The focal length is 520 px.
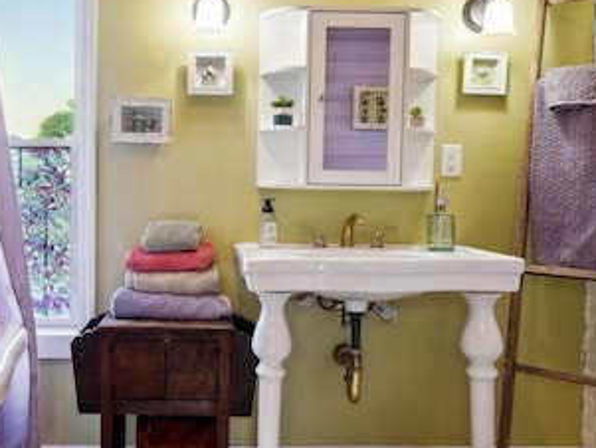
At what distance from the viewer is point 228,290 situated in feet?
6.92

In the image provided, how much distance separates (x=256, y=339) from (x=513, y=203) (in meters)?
1.24

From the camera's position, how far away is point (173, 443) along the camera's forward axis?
6.34 ft

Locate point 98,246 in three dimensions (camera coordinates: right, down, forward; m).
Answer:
(-0.82, 0.09, 2.01)

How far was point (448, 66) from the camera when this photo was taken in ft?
7.18

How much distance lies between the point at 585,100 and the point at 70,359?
215 centimetres

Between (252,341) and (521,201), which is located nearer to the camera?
(252,341)

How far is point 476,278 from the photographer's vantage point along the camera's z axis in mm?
1818

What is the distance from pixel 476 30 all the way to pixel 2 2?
1.95 metres

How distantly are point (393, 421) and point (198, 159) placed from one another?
1.34 meters

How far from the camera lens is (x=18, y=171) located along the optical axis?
2.00 metres

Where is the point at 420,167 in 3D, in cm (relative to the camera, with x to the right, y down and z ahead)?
(47, -24, 219)

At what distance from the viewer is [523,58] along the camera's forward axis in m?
2.24

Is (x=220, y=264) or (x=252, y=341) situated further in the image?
(x=220, y=264)

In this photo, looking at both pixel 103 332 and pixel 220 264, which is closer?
pixel 103 332

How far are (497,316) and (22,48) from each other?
226cm

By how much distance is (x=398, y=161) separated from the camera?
2.10m

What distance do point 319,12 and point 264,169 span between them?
2.10ft

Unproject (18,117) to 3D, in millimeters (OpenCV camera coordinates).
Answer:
(-1174, -444, 1984)

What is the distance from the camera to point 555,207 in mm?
2072

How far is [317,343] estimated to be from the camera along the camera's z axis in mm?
2208
